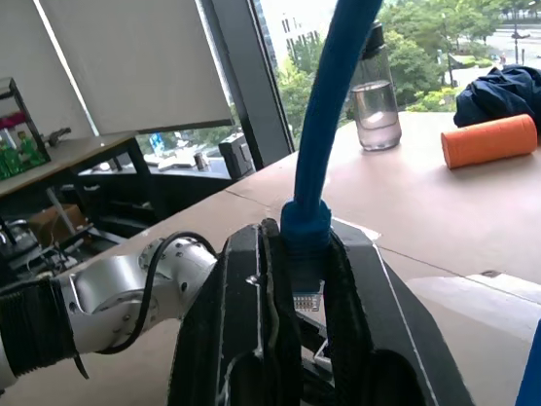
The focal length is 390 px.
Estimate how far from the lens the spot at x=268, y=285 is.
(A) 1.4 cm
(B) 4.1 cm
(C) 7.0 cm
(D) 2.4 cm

(C) 7.0 cm

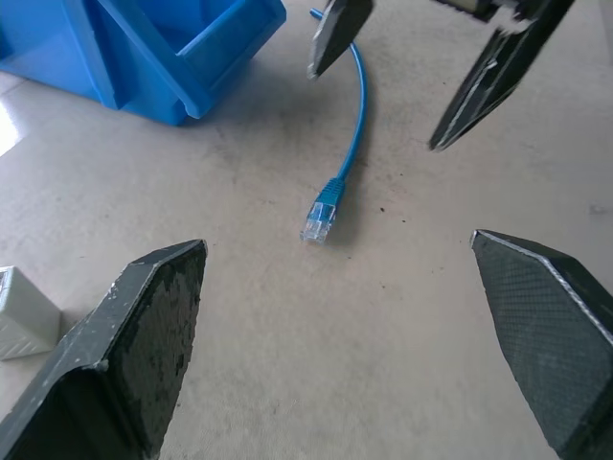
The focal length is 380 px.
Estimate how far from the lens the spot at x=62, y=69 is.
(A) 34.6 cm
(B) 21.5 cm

(B) 21.5 cm

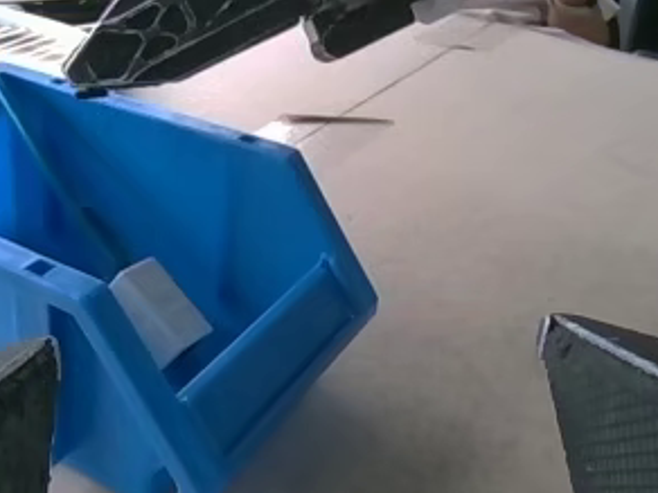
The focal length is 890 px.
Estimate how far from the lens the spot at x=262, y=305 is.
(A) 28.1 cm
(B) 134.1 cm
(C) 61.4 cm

(A) 28.1 cm

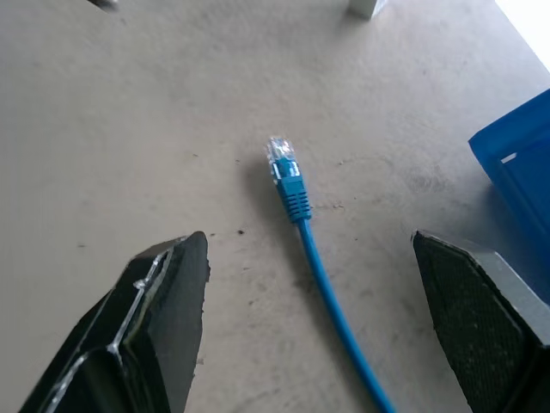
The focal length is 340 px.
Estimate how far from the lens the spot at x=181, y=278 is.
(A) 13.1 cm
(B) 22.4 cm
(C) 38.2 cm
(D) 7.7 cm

(D) 7.7 cm

